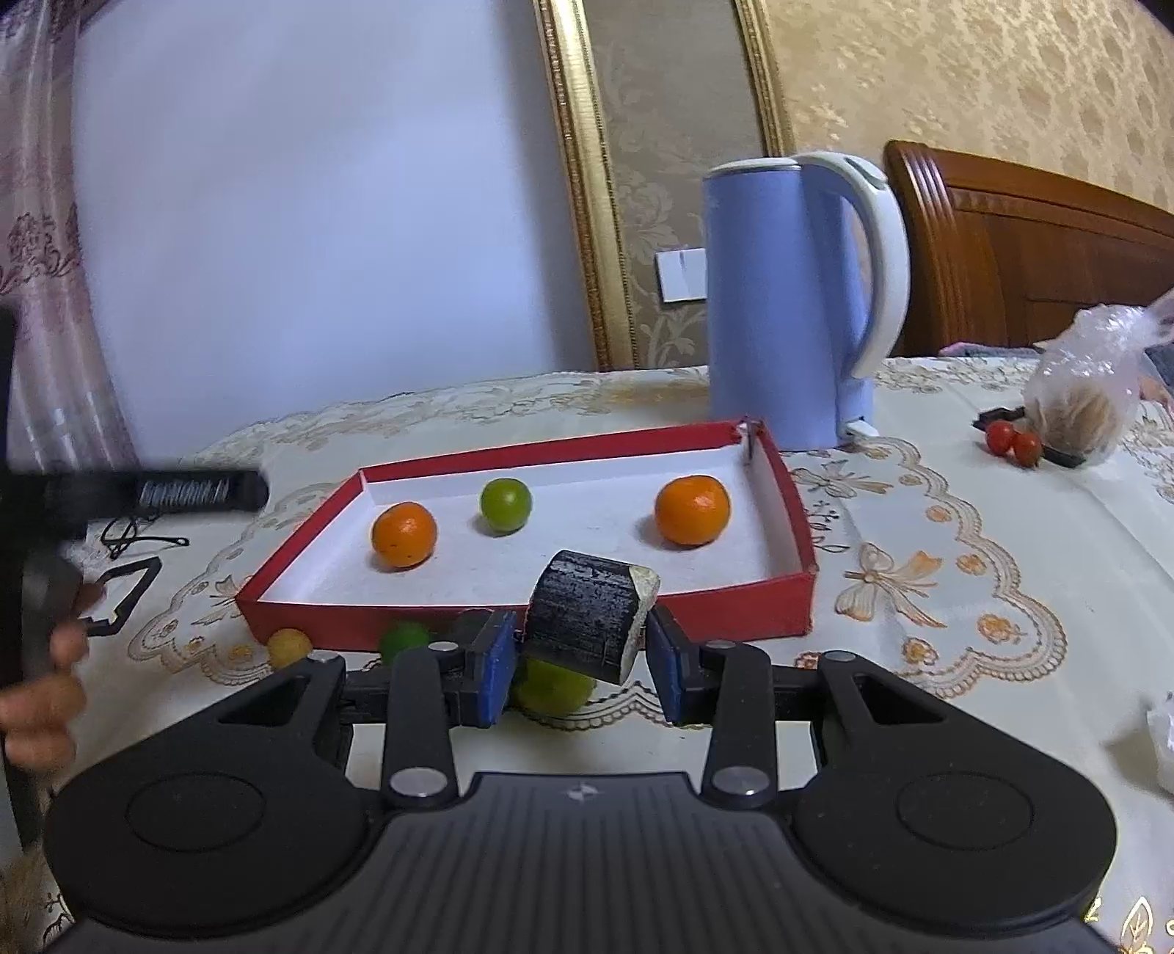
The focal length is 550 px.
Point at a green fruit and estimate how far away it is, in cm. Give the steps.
Position in the image: (507, 501)
Opposite edges: (505, 478), (505, 533)
Size in the image = 533 - 478 = 55 px
True size: about 3.5 cm
Depth = focal length * true size / size in the image = 550 * 3.5 / 55 = 35.0 cm
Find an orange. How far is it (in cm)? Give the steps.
Position in the image: (690, 505)
Opposite edges: (654, 510), (730, 510)
Size in the image = 730 - 654 = 76 px
True size: about 4.3 cm
Depth = focal length * true size / size in the image = 550 * 4.3 / 76 = 31.1 cm
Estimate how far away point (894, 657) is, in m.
0.21
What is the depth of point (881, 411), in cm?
45.8
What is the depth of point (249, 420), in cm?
108.5
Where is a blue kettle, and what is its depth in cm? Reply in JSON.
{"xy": [797, 346], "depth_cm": 38.0}
